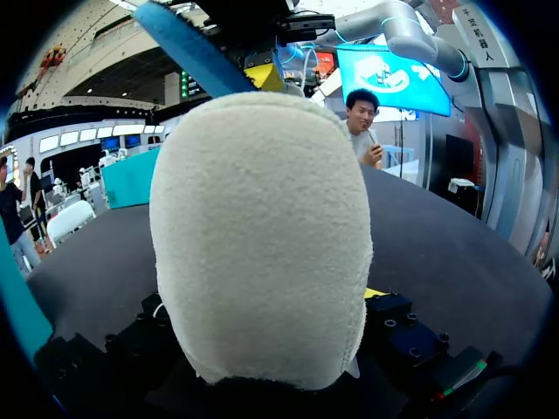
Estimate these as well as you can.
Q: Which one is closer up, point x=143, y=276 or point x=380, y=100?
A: Going with point x=143, y=276.
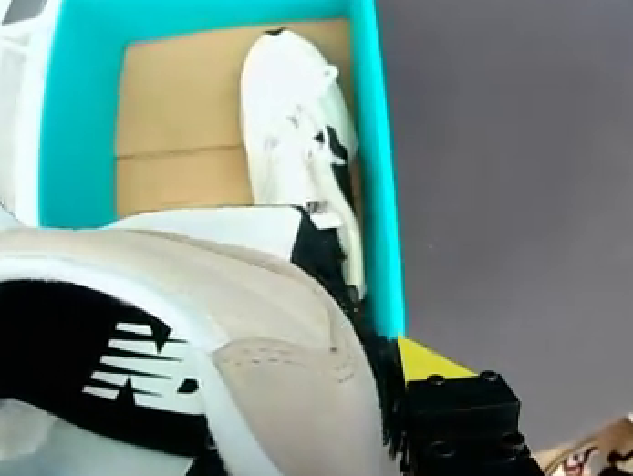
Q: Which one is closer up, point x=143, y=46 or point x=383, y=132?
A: Going with point x=383, y=132.
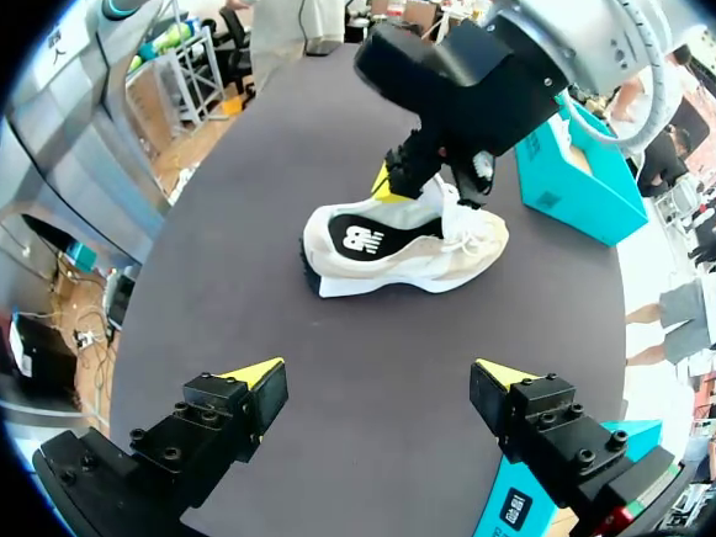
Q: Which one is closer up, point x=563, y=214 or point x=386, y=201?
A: Going with point x=386, y=201.
